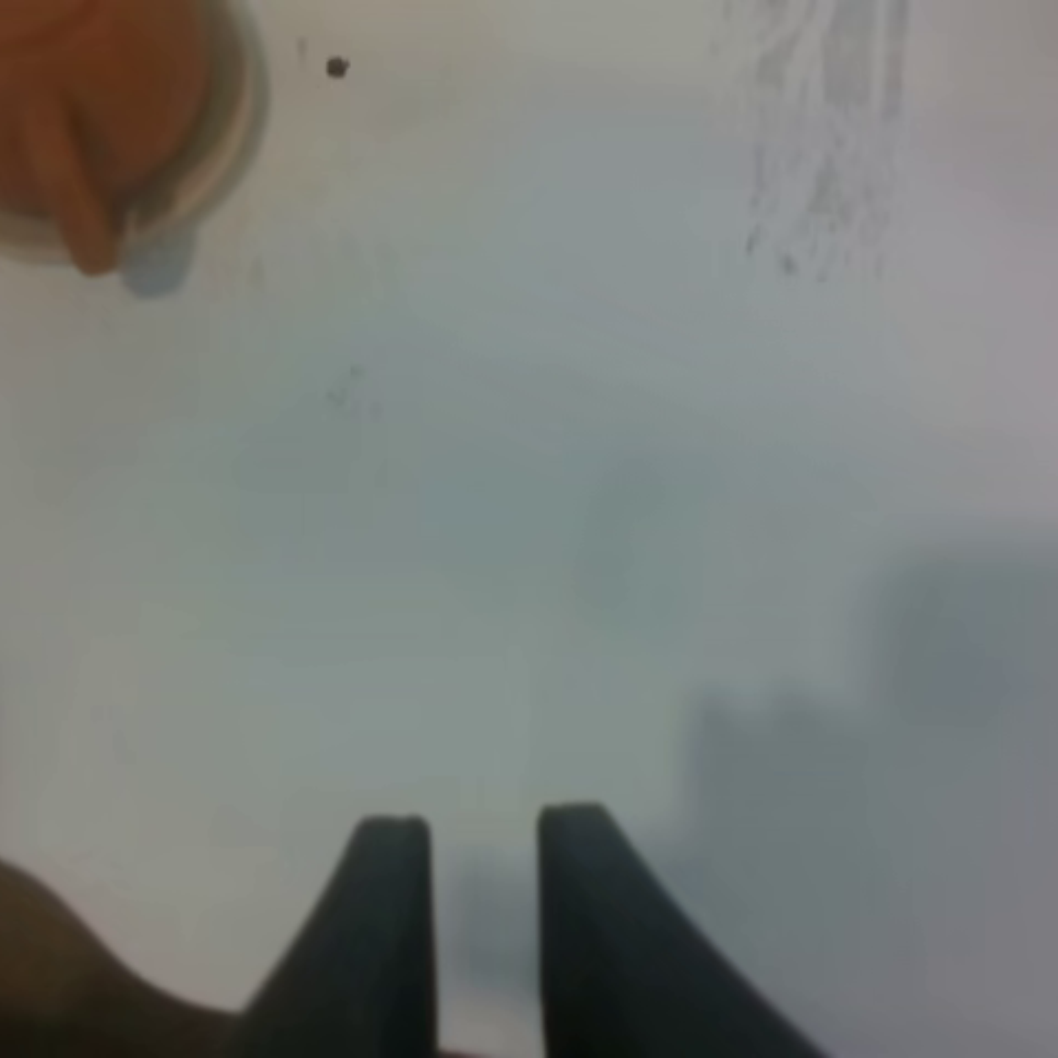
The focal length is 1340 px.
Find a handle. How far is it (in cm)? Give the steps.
Pixel: (80, 210)
Opposite edges: (33, 102), (108, 272)
Span in pixels = √((108 − 33)² + (272 − 102)²) = 186 px
Real span ≈ 4.4 cm
Distance = focal length × real span / span in pixels = 1340 × 4.4 / 186 = 31.7 cm
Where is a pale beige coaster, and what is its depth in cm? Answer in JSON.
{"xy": [212, 159], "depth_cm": 37.7}
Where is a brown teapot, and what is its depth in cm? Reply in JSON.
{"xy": [47, 109], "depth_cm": 32.8}
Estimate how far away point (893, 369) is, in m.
0.36
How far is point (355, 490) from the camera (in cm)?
34.9
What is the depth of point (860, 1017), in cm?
30.9
